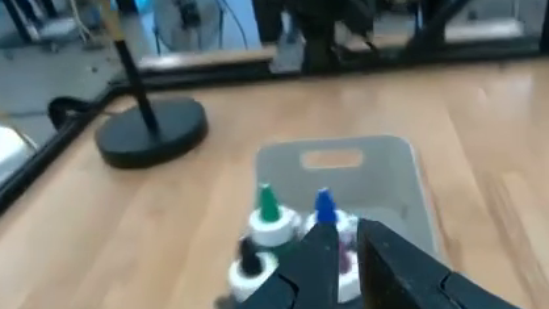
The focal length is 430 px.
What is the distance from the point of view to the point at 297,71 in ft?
2.38

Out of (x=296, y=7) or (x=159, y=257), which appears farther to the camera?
(x=296, y=7)

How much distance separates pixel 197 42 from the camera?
3255mm

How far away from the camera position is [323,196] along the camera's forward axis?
0.890 ft

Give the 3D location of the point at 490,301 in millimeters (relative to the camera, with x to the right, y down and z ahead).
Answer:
(33, 22, 62)

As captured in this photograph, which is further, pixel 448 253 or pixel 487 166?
pixel 487 166

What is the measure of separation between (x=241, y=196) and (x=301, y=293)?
41.9cm

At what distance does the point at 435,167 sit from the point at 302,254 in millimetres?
425

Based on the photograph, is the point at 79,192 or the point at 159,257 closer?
the point at 159,257

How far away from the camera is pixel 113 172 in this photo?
56.8 cm

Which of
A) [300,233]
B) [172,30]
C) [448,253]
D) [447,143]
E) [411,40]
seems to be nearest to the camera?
[300,233]

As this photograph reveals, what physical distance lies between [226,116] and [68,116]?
0.27 m

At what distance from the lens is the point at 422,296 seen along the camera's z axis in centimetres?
6.5

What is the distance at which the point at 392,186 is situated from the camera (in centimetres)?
39.0

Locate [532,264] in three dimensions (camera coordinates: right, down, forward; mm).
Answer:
(217, 93, 340)

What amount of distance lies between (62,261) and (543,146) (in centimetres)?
53.7

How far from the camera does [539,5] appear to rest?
642 mm

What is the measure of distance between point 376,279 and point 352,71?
0.66m

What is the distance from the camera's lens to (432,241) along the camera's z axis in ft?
0.88

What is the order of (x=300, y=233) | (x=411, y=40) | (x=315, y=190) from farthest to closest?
(x=411, y=40)
(x=315, y=190)
(x=300, y=233)

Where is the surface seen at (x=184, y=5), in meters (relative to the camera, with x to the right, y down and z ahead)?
(-0.691, -1.152, 3.356)

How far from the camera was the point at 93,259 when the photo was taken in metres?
0.43

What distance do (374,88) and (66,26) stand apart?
460.3cm
